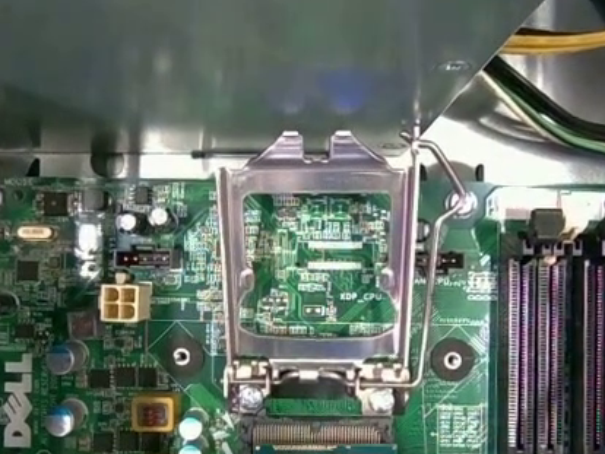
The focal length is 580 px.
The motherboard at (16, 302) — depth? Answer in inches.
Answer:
6.3 in
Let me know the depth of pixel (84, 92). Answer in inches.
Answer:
4.5 in
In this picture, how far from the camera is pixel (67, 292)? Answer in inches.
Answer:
6.4 in
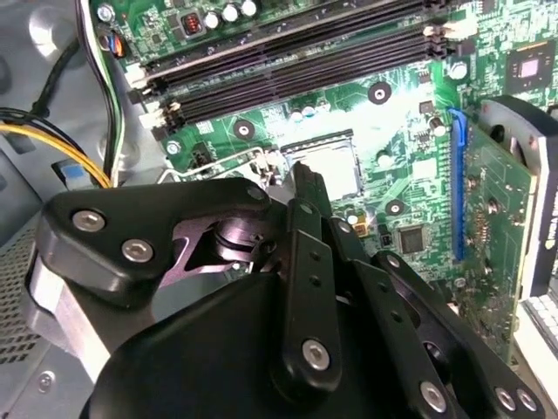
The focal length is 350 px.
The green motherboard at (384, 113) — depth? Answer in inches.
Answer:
7.3 in
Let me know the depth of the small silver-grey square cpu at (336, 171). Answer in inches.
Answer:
7.9 in
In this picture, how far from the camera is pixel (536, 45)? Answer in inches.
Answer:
6.4 in
